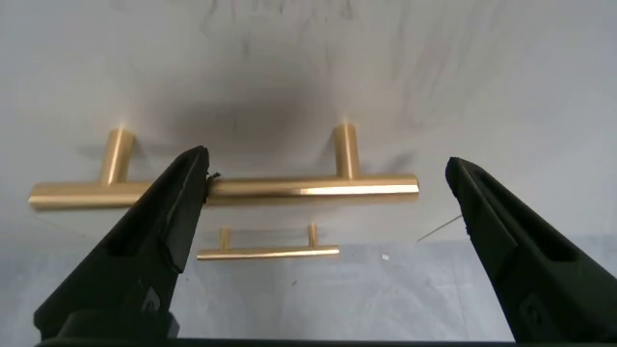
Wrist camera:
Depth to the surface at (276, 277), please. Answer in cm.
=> 50.0
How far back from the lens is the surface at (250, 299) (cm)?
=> 48.9
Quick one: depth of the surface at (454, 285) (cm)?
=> 49.2
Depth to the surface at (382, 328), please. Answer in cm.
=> 47.3
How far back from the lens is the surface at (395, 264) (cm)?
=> 50.5
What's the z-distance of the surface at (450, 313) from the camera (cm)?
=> 47.8
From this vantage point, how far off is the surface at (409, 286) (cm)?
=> 49.3
